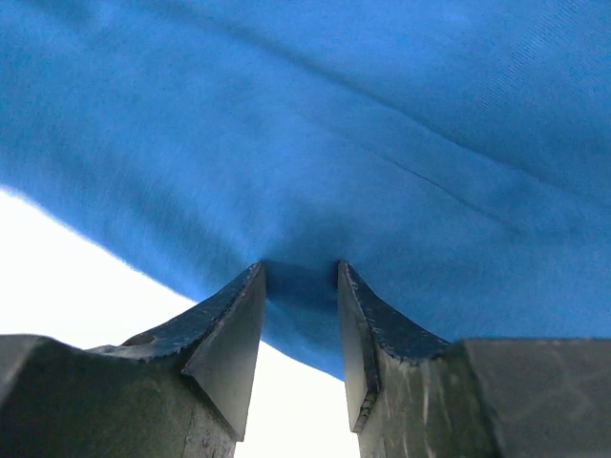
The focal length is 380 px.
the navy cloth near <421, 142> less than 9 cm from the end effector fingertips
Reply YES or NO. YES
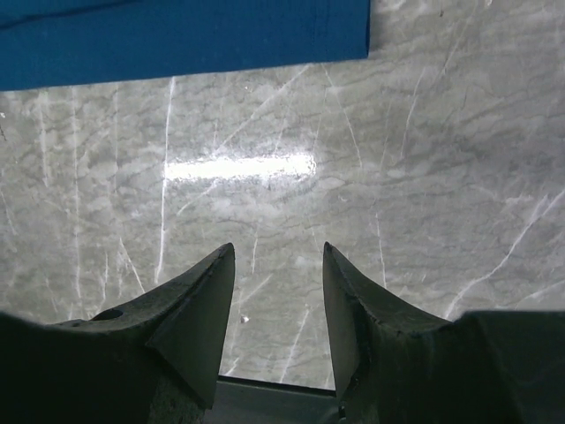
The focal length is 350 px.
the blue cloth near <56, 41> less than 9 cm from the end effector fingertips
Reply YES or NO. NO
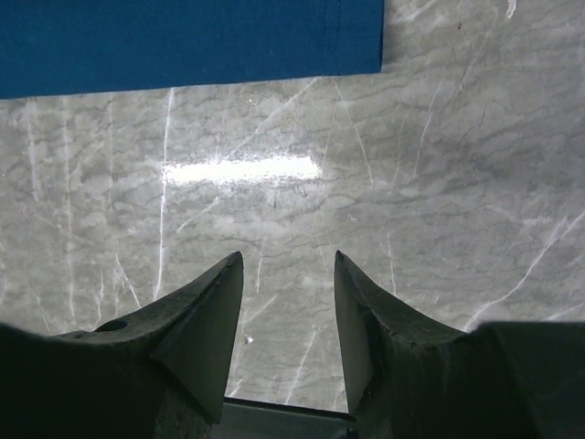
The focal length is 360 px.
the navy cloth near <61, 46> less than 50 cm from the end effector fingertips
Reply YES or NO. YES
